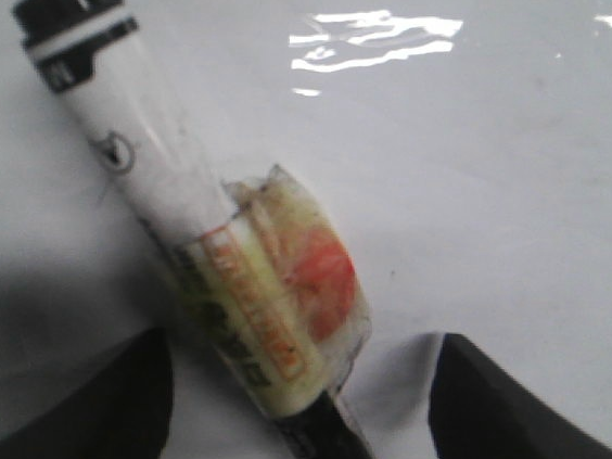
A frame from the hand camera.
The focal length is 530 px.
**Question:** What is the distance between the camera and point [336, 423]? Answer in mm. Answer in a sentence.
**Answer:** From the viewpoint of this photo, point [336, 423] is 108 millimetres away.

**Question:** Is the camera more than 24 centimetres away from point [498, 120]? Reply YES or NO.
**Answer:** NO

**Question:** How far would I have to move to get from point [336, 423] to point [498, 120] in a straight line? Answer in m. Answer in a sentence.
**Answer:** In the real scene, point [336, 423] and point [498, 120] are separated by 0.070 metres, point to point.

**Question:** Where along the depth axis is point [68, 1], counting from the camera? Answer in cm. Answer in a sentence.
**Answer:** Point [68, 1] has a depth from the camera of 6.8 centimetres.

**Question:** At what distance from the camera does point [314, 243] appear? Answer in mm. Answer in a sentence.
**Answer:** From where the picture was taken, point [314, 243] is about 104 millimetres away.

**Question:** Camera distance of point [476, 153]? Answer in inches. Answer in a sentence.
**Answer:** Along the camera's viewing axis, point [476, 153] is 4.4 inches out.

